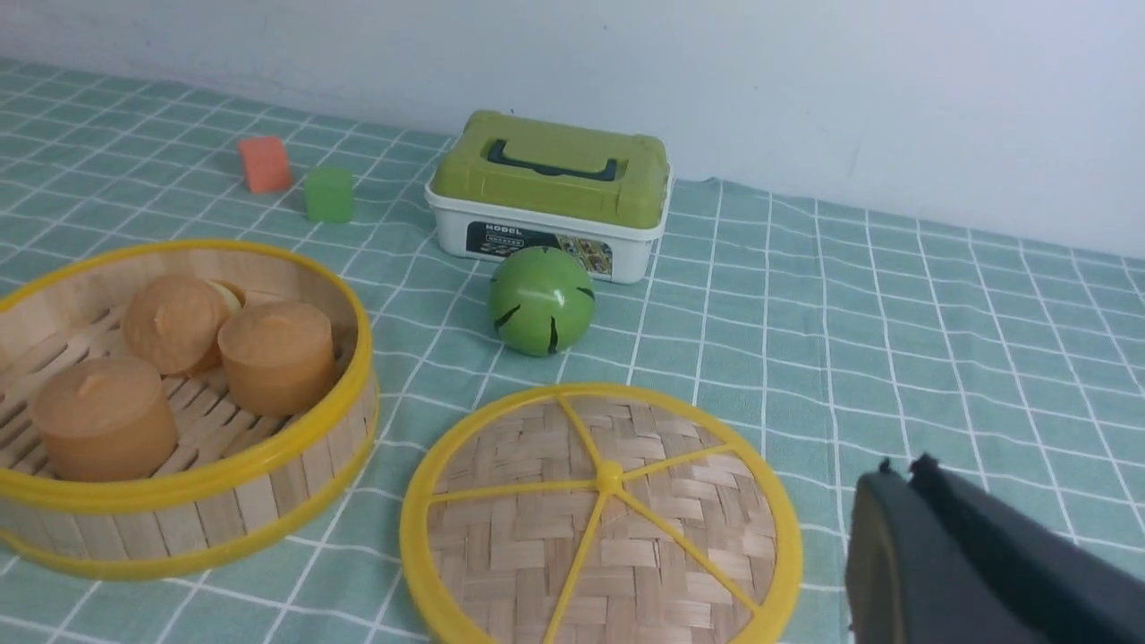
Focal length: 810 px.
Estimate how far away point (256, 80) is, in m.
0.884
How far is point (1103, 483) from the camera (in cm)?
53.5
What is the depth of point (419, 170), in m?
0.797
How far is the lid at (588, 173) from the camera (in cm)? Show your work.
True span ≈ 17.4 cm
Endpoints: (451, 150), (666, 186)
Apparent span = √((666 - 451)² + (186 - 150)²) = 218 px
Distance = focal length × true span / apparent span = 810 × 17.4 / 218 = 64.7 cm
